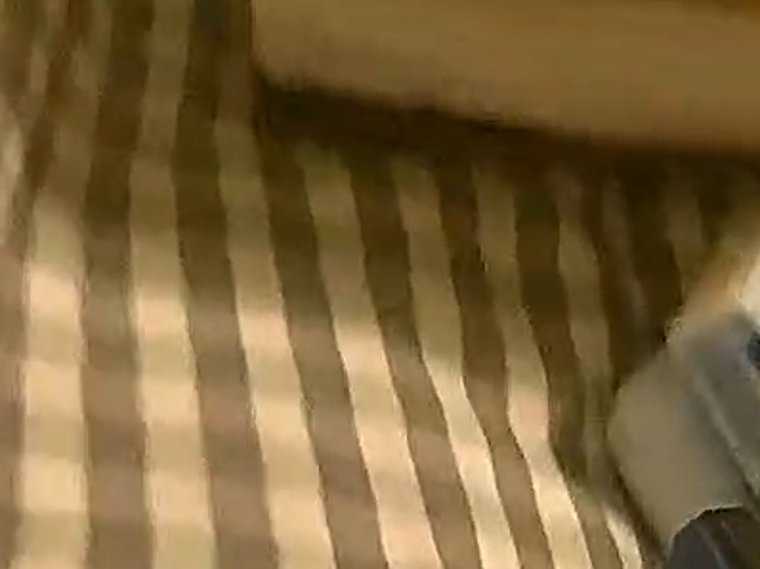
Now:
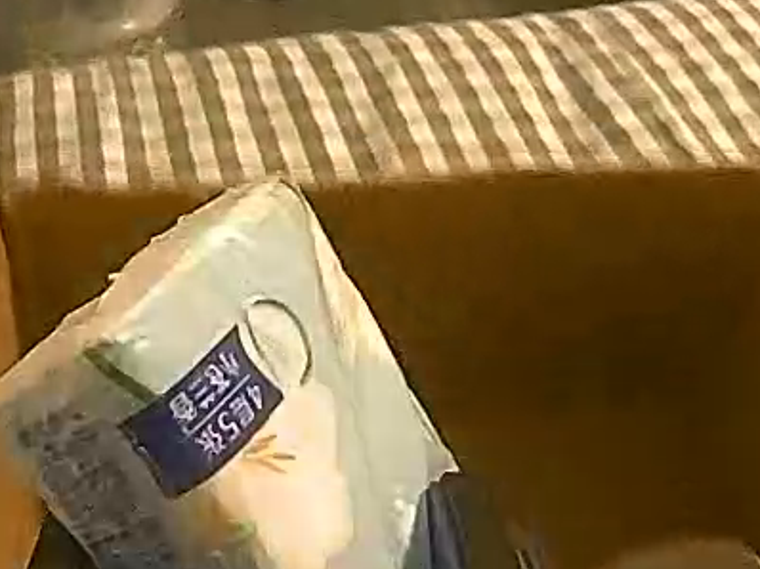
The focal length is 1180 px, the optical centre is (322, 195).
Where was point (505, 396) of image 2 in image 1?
out of view
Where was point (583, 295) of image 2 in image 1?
out of view
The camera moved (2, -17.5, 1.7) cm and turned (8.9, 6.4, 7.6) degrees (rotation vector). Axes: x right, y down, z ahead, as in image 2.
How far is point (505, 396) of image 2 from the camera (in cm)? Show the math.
In image 1: out of view, so can't triangulate
Depth ≈ 36.3 cm
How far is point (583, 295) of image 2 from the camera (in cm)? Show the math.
In image 1: out of view, so can't triangulate
Depth ≈ 33.5 cm
